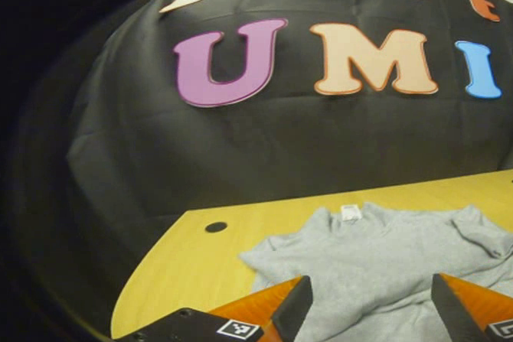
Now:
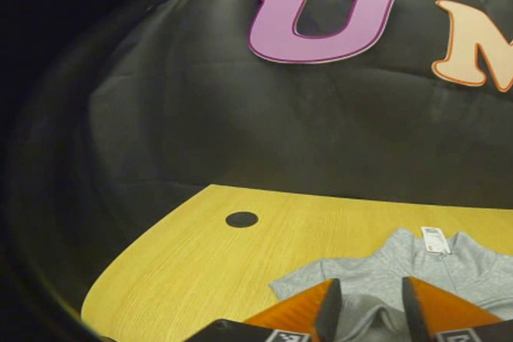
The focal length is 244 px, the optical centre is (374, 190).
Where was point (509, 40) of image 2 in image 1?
[378, 45]
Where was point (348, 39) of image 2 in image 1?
[250, 79]
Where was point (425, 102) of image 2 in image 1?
[321, 113]
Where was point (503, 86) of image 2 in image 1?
[378, 85]
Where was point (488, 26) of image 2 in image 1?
[358, 38]
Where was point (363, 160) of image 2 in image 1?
[291, 167]
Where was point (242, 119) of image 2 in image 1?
[194, 158]
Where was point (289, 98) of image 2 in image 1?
[223, 134]
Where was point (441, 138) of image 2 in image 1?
[345, 137]
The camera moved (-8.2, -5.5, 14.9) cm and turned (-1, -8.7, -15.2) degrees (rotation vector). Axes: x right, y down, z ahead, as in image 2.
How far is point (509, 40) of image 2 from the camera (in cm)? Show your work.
In image 1: (378, 45)
Lens distortion: too large to triangulate
Estimated depth ≈ 39.7 cm
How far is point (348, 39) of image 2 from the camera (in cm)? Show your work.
In image 1: (250, 79)
Lens distortion: too large to triangulate
Estimated depth ≈ 40.5 cm
